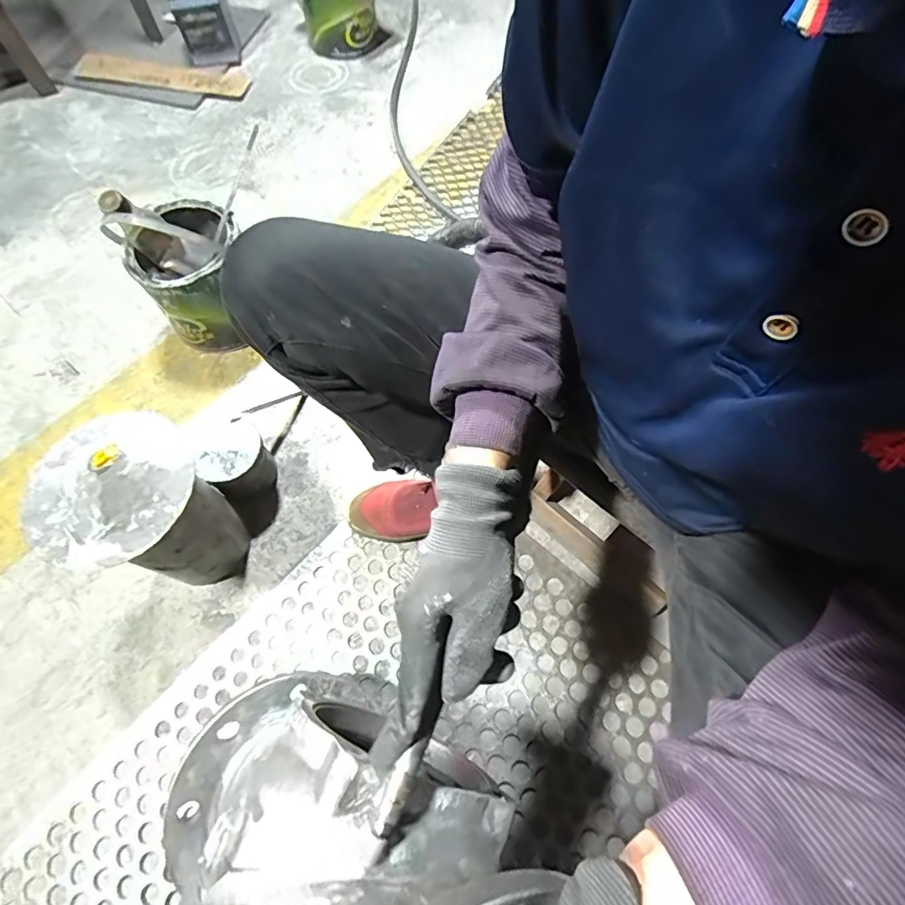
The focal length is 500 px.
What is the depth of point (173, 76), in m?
0.903
